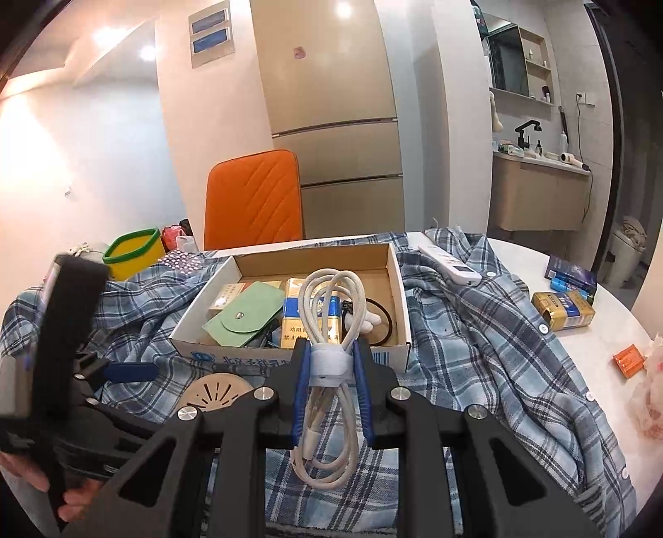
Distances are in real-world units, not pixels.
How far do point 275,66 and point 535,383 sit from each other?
3.888 ft

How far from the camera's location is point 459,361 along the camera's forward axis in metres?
0.209

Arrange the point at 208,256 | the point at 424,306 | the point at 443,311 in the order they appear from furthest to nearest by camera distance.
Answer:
the point at 208,256 > the point at 424,306 > the point at 443,311

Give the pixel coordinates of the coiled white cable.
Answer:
[332,364]

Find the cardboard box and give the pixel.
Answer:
(286, 358)

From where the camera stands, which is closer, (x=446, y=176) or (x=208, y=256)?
(x=208, y=256)

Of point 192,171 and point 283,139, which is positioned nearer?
point 283,139

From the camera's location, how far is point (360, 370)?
9.5cm

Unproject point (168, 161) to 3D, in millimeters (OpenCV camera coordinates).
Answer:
(-2150, -1555, 2595)

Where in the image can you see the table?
(569, 351)

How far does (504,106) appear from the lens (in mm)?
1077

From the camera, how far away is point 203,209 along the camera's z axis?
163.3cm

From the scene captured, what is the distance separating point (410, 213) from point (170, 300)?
1564 mm

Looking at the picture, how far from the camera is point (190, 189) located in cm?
154.7

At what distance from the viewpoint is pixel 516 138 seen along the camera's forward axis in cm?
116.9

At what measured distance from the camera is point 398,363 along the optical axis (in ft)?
0.658

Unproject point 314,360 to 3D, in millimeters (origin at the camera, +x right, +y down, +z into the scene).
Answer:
(-8, 37, 112)

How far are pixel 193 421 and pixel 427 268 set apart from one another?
0.307m

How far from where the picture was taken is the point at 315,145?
0.932 metres

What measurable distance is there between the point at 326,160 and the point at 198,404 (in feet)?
3.251
